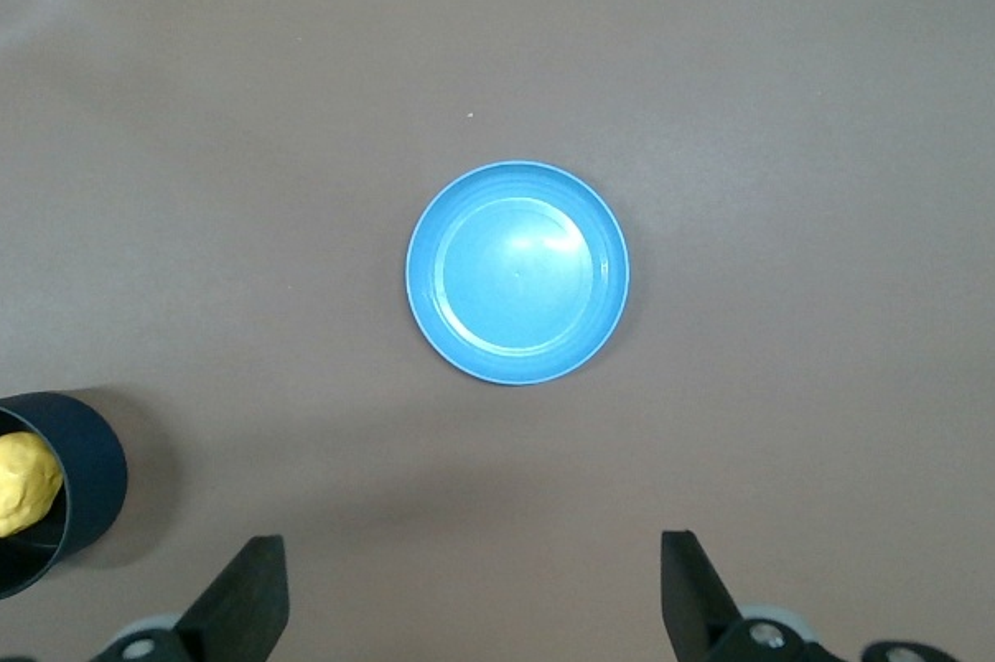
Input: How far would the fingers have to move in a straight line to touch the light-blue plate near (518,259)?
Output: approx. 42.9 centimetres
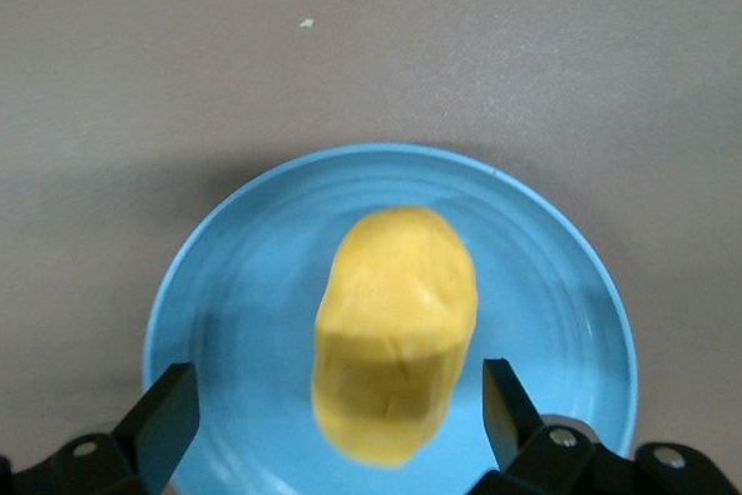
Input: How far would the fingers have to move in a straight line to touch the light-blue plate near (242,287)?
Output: approx. 6.6 centimetres
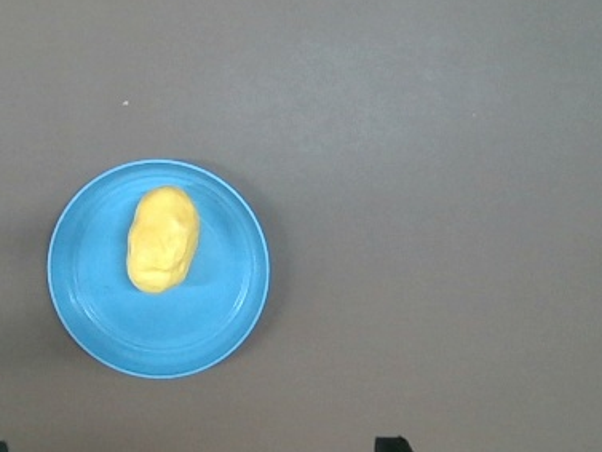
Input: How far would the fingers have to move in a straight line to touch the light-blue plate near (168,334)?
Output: approx. 41.3 centimetres
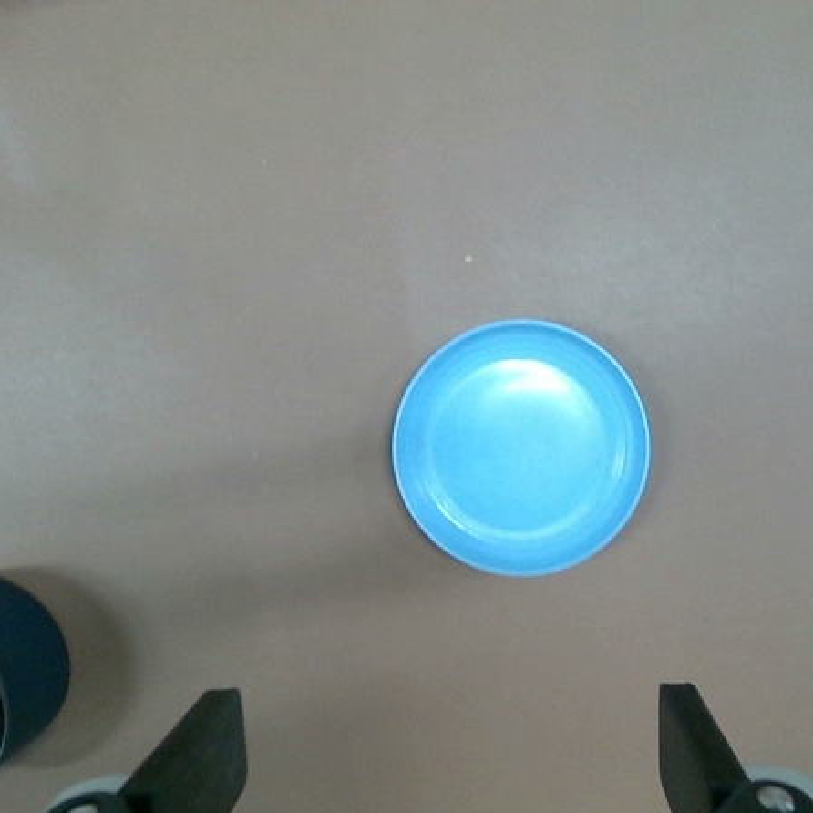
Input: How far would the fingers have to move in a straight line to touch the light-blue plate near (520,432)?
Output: approx. 39.8 centimetres
